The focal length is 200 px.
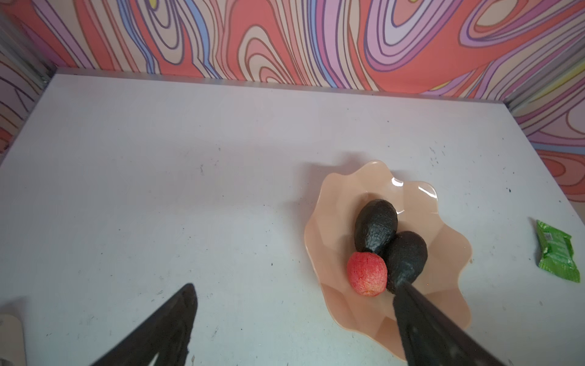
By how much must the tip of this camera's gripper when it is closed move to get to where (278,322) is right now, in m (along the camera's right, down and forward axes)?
(-0.020, 0.139, 0.197)

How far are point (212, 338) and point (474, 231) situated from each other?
488 mm

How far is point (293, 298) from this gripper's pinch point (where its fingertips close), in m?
0.241

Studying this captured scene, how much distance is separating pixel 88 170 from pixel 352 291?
1.524 ft

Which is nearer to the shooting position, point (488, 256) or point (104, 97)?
point (488, 256)

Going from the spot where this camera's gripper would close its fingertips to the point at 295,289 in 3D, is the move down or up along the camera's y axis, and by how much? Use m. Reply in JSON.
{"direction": "down", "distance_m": 0.105}

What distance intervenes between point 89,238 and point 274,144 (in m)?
0.321

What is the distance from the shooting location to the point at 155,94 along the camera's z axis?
0.429m

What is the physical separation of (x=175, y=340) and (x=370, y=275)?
0.822 feet

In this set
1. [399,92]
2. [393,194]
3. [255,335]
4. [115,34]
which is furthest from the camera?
[399,92]

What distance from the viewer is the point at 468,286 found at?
1.152ft

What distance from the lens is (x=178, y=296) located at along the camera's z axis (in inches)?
3.34

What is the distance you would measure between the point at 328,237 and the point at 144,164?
33.9cm

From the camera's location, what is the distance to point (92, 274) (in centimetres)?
28.4

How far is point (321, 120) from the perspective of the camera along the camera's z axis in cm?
46.3

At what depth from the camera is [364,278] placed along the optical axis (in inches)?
10.83

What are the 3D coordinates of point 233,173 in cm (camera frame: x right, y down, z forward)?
(-11.2, -1.2, 37.8)

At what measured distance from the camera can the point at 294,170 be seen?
399mm

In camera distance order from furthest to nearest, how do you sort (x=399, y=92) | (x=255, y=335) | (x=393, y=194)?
(x=399, y=92)
(x=393, y=194)
(x=255, y=335)

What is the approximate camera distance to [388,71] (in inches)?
20.34

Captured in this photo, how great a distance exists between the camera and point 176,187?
35.2cm

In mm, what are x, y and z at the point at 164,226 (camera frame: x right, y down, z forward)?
(-203, 69, 323)

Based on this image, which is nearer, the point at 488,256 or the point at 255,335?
the point at 255,335

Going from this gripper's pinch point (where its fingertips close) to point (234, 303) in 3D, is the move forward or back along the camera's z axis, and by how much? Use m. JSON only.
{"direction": "forward", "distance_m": 0.199}

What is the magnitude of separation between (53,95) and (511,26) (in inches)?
37.54

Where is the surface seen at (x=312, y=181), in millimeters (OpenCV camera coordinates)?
(36, 2, 394)

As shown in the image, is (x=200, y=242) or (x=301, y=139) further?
(x=301, y=139)
